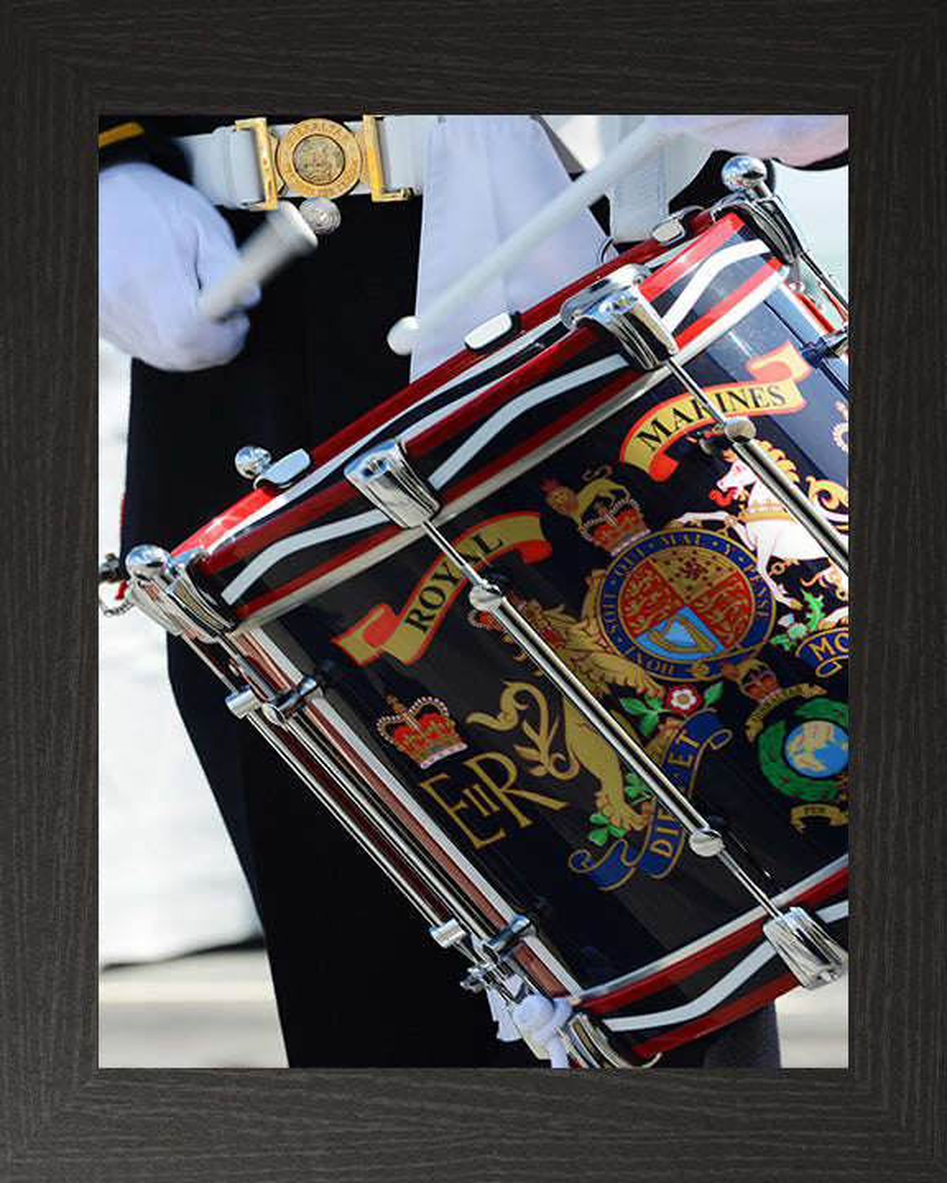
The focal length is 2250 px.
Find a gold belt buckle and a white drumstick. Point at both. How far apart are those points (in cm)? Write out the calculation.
Gold belt buckle: at (321, 160), depth ≈ 116.1 cm
White drumstick: at (530, 235), depth ≈ 113.7 cm
Gap across the image ≈ 11.5 cm
Depth gap = 116.1 − 113.7 = 2.4 cm
Total distance = √(gap across the image² + depth gap²) = √(11.5² + 2.4²) = 11.7 cm
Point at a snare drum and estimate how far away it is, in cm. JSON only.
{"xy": [617, 628], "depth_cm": 105.7}
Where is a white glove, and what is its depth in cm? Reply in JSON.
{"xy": [163, 270], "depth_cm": 116.5}
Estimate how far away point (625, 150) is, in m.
1.137
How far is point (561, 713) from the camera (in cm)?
106.5
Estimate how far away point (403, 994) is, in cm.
120.1
